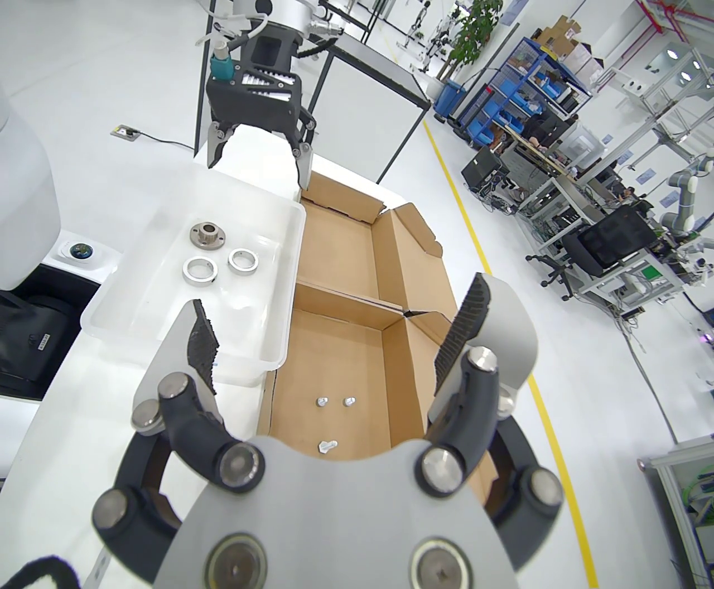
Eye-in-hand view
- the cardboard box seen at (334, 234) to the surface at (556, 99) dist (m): 6.564
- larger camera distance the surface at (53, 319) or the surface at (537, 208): surface at (537, 208)
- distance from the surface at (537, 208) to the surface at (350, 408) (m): 4.959
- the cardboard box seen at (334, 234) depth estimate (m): 0.622
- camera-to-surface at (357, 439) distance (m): 0.383
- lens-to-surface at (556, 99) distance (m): 4.630
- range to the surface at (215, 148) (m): 0.308
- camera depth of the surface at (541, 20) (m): 4.126
